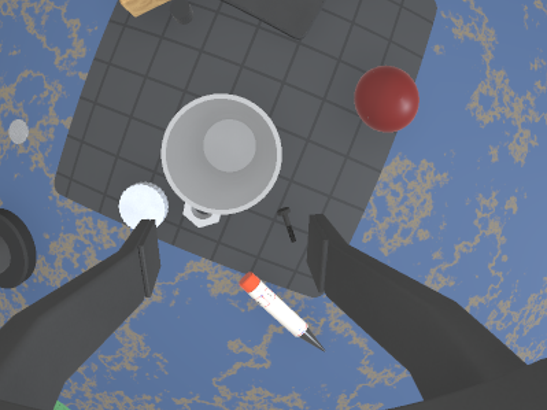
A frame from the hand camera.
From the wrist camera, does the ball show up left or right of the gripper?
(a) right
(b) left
a
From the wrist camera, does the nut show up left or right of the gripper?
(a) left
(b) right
a
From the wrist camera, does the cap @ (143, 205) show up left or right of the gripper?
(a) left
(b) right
a
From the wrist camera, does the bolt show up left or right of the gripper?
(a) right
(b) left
a
